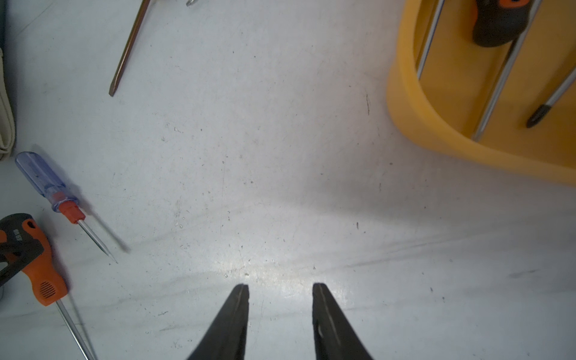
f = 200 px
Relative to the jaws, the side-to-side position of the screwdriver near <58, 195> is 24 centimetres left.
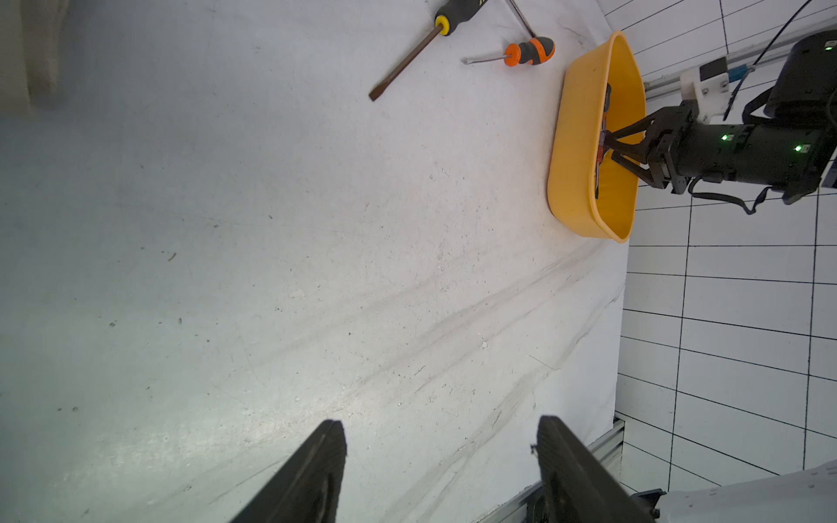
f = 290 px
Relative to the jaws, the side-to-side position of the yellow plastic storage box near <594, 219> is 20 centimetres right.
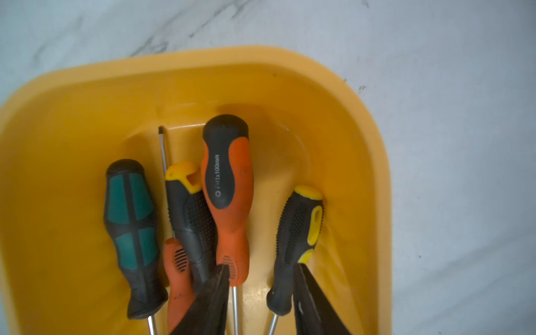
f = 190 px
Relative to the jaws, the side-to-side position of the screwdriver near <300, 221> is 2 centimetres right.
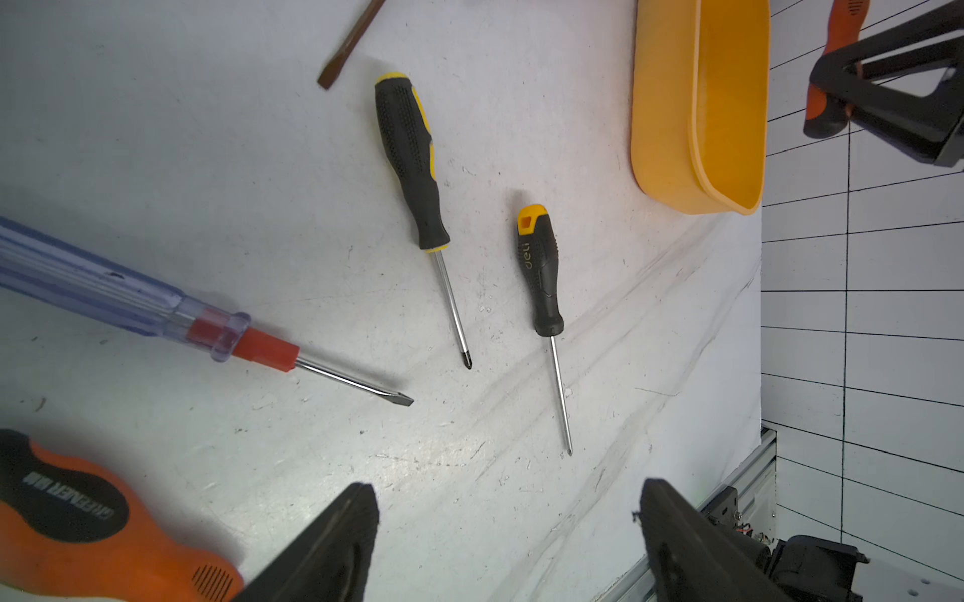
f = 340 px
Relative to the jaws, the side-to-side position of the yellow storage box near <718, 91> is 23 centimetres right.
